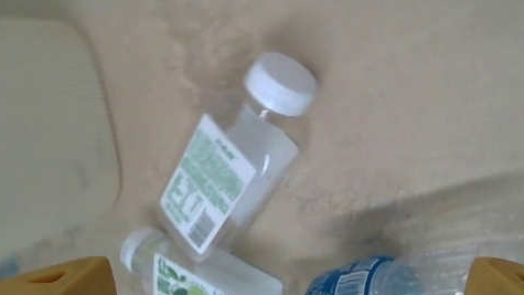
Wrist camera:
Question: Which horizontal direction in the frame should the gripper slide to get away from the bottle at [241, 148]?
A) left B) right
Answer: B

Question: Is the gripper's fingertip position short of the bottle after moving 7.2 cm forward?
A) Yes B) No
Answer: A

